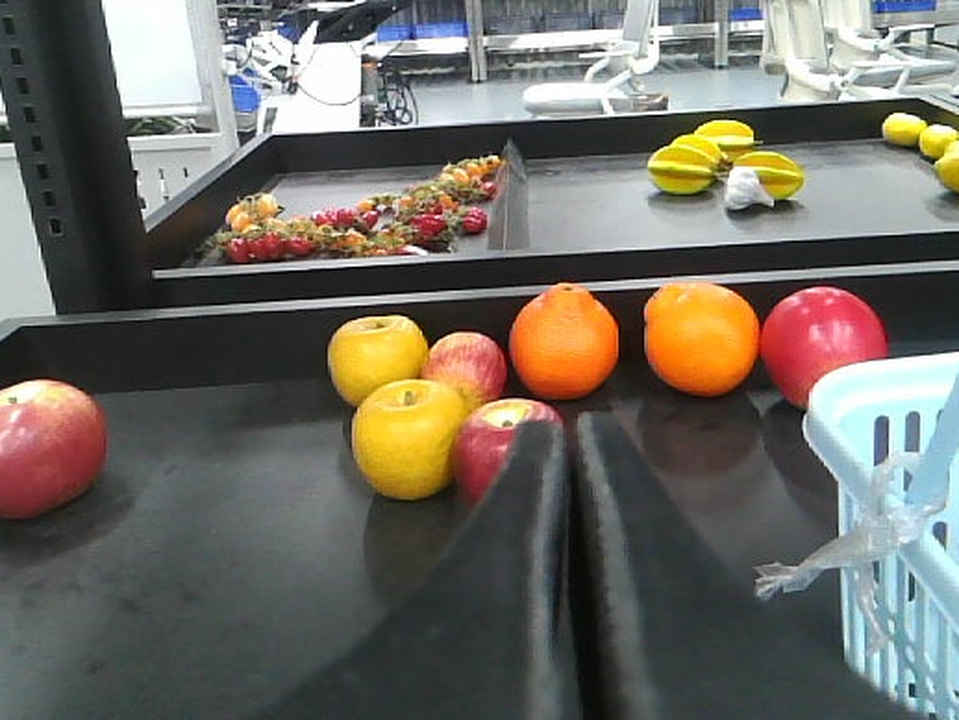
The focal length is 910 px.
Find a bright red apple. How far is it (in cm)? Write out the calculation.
Location: (52, 428)
Opposite edges: (51, 380), (51, 508)
Size in the image = 508 − 380 = 128 px
True size ≈ 8.5 cm
Distance = focal length × true size ÷ size in the image = 910 × 8.5 ÷ 128 = 60.4 cm
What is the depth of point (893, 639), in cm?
39.3
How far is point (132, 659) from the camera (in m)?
0.493
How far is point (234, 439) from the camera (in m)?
0.720
